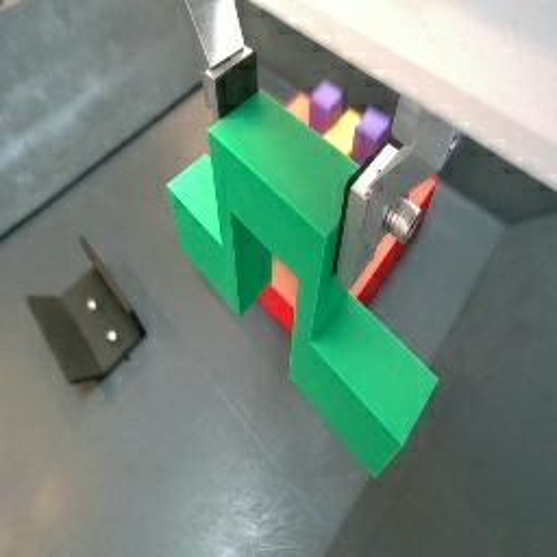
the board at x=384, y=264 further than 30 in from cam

No

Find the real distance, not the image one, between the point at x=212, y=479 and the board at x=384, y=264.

About 10.2 in

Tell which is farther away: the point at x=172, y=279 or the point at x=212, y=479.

The point at x=172, y=279

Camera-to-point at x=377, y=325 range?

About 6.7 in

